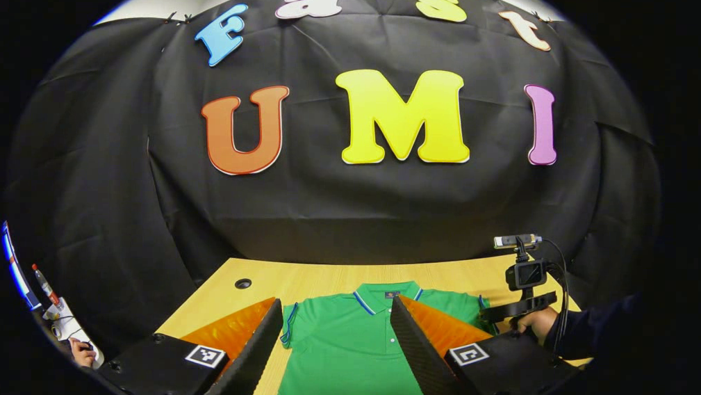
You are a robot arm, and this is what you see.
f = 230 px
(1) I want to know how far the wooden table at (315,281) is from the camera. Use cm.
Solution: 56.7cm.
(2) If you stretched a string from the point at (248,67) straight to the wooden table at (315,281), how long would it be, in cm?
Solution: 75.4cm.
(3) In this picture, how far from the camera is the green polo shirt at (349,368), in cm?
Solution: 28.2cm.
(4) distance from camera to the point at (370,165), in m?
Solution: 0.557m.
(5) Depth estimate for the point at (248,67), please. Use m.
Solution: 0.521m.
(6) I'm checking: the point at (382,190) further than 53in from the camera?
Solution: No.
